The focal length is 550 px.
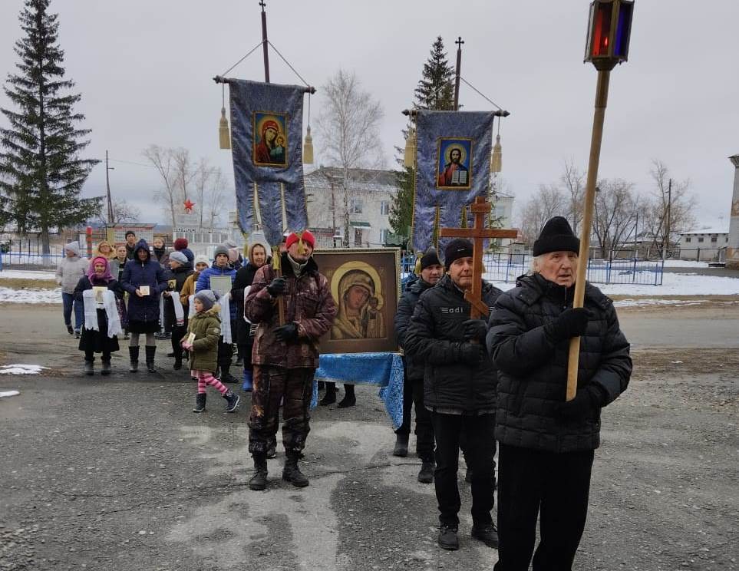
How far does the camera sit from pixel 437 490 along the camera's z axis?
3.53m

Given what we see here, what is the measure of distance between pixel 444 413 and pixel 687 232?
85232 mm

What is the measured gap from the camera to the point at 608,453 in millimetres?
5227

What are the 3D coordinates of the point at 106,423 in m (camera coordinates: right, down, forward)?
(-2.77, 1.45, 5.75)

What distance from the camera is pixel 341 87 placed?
34594 millimetres

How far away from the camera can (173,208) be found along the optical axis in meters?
55.3

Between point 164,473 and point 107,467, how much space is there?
514 mm

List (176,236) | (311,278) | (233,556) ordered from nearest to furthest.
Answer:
(233,556) → (311,278) → (176,236)

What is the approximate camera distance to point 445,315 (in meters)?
3.63

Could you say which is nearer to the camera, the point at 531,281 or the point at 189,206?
the point at 531,281

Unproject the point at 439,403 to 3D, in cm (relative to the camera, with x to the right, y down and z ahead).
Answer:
(45, 76, 353)

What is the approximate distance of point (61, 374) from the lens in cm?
770

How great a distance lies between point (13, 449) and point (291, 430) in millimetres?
2628

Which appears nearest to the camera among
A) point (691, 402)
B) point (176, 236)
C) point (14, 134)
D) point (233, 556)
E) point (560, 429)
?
point (560, 429)

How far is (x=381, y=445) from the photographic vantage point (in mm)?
5430

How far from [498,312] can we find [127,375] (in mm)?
6734

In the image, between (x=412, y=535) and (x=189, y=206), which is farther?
(x=189, y=206)

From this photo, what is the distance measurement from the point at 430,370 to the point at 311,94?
15.2 feet

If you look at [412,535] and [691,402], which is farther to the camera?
[691,402]

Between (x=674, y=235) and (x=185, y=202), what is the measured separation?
6762 centimetres

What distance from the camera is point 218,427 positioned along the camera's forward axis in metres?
5.79

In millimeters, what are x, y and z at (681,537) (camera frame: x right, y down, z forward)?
(2092, 1693, 3668)

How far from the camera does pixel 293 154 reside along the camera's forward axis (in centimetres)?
702
